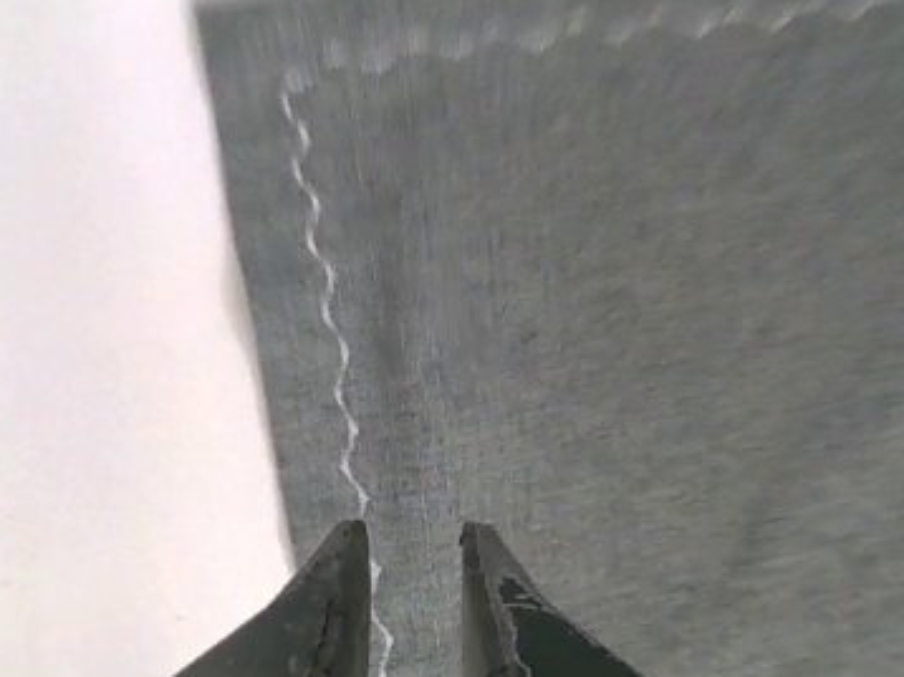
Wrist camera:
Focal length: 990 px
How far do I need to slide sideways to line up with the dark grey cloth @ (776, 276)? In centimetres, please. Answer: Right 10.5 cm.
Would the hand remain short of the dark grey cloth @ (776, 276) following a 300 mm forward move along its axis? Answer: Nope.
